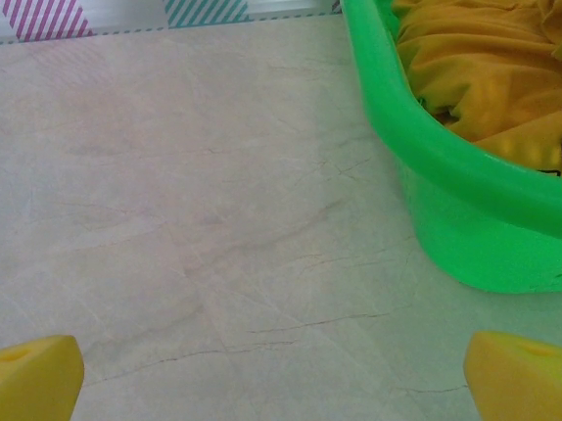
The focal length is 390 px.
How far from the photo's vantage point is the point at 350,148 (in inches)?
9.79

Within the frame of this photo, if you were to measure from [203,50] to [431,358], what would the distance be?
0.310m

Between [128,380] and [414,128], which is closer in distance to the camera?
[414,128]

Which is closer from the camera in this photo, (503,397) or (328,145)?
(503,397)

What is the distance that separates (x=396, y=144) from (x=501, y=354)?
0.067 m

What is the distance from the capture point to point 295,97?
0.952ft

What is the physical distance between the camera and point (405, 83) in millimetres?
135

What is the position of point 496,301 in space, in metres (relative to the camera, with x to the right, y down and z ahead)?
(0.097, 0.041, 0.176)

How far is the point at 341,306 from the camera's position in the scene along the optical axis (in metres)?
0.179

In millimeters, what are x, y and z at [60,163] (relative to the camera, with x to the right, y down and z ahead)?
(-153, -32, 259)

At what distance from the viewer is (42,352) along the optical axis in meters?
0.078

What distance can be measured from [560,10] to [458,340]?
16.3cm

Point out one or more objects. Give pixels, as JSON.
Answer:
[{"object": "bright green mesh tray", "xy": [418, 139]}]

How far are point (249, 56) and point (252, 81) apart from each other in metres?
0.042

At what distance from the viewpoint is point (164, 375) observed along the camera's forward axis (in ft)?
0.534

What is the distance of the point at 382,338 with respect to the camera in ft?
0.551

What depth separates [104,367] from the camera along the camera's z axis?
0.546ft

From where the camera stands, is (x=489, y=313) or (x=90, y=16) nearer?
(x=489, y=313)
